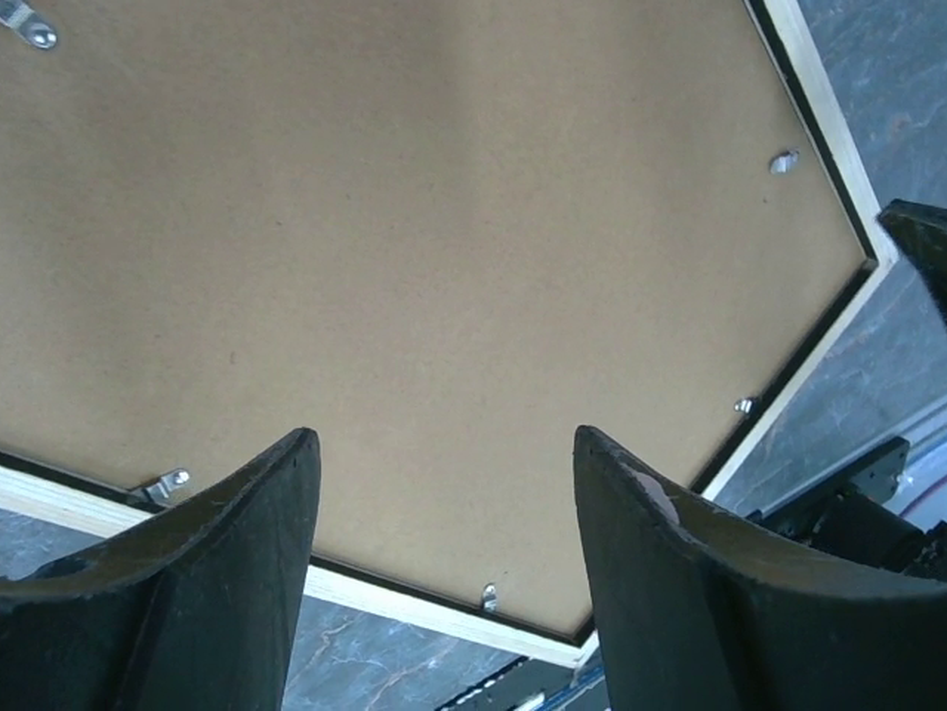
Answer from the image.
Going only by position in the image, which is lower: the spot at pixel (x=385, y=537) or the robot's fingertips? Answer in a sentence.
The spot at pixel (x=385, y=537) is lower in the image.
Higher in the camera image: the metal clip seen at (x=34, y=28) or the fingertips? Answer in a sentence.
The metal clip seen at (x=34, y=28) is higher in the camera image.
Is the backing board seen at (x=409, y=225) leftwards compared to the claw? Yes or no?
yes
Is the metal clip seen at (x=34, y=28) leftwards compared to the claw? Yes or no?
yes
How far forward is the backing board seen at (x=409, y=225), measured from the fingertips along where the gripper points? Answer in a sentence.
Along the gripper's pointing direction, the backing board seen at (x=409, y=225) lies ahead of the fingertips by 120 mm.
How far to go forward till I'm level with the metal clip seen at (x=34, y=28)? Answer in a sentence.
The axial distance from the jaws to the metal clip seen at (x=34, y=28) is 102 mm.
